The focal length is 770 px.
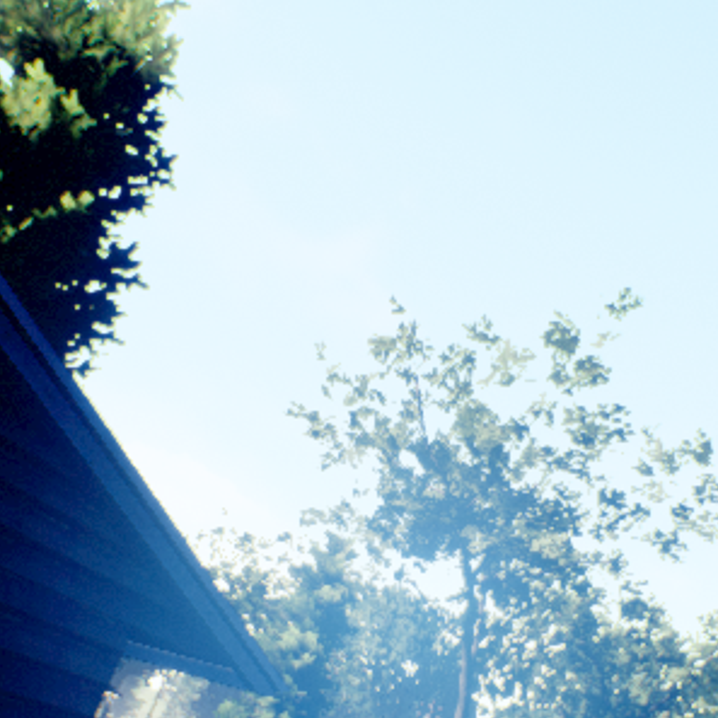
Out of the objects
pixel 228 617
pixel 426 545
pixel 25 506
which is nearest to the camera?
pixel 25 506

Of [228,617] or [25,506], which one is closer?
[25,506]

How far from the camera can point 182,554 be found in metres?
5.33

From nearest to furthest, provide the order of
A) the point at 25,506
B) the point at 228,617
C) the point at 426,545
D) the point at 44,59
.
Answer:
the point at 25,506 → the point at 228,617 → the point at 44,59 → the point at 426,545

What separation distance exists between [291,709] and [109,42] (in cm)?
3048

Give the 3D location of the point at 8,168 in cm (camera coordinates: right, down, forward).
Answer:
(-794, -403, 1955)

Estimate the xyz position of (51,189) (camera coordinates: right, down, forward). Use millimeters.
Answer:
(-6910, -3528, 19273)

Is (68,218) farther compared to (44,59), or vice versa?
(44,59)

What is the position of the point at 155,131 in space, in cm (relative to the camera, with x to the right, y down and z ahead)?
(-481, -513, 2056)

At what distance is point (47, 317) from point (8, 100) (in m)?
4.49

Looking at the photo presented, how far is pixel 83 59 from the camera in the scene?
19.4 meters

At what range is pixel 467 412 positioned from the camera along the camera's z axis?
3070 cm

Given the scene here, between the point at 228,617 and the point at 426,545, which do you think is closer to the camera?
the point at 228,617

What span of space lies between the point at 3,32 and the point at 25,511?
59.1ft

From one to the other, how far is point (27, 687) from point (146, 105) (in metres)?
18.7

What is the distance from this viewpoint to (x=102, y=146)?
64.3ft

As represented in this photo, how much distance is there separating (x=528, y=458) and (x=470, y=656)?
891 centimetres

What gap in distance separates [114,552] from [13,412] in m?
1.25

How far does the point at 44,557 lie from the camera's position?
5115 millimetres

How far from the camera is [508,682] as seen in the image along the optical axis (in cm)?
3260

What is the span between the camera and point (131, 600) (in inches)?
223

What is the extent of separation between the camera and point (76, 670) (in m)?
5.25

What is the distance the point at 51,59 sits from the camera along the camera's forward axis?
19537 millimetres
